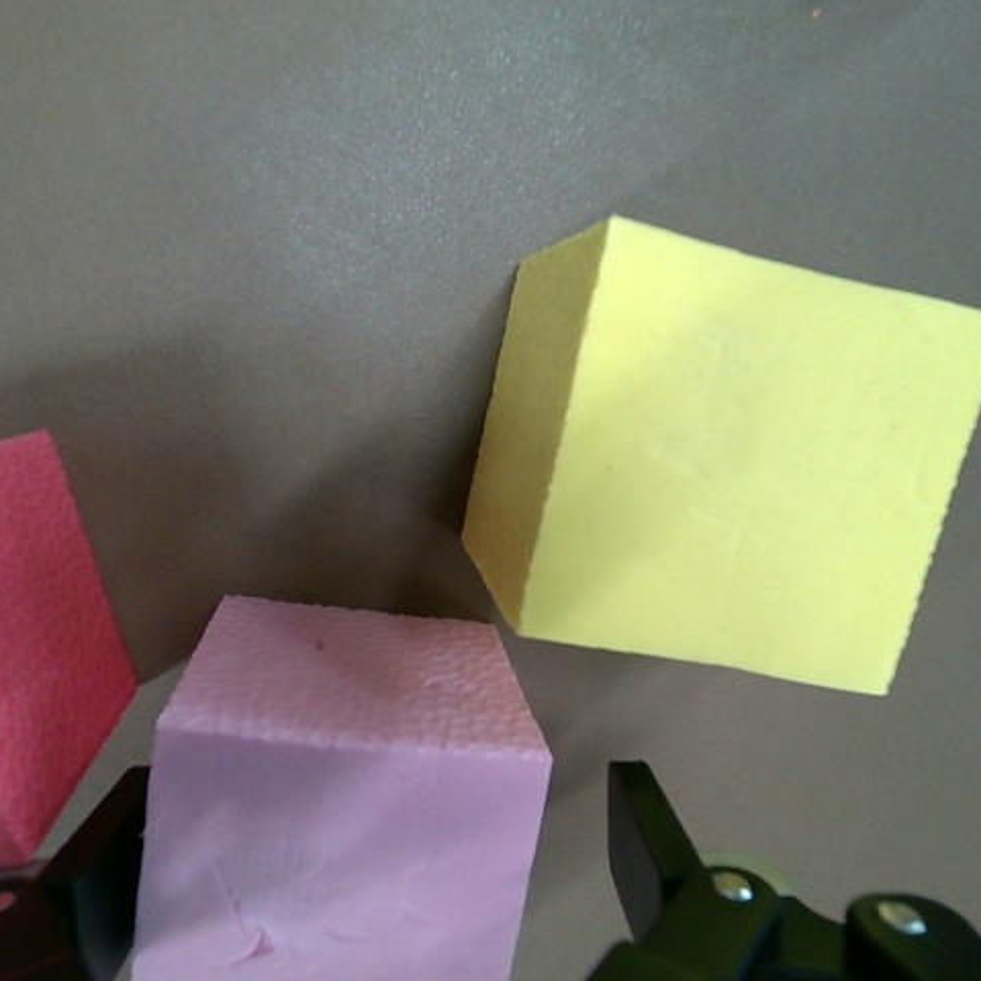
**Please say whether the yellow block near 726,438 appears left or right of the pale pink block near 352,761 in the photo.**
right

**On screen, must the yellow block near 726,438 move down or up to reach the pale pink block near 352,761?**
down

